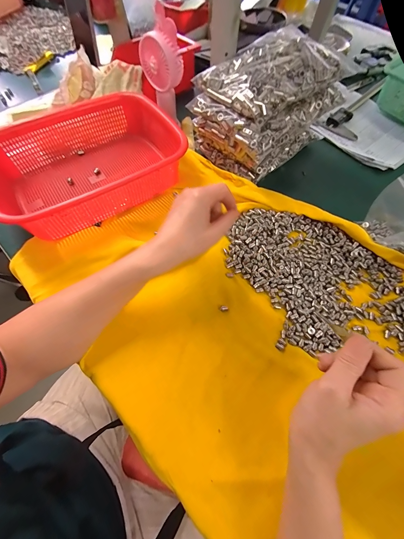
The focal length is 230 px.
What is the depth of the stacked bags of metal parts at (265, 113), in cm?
38.7
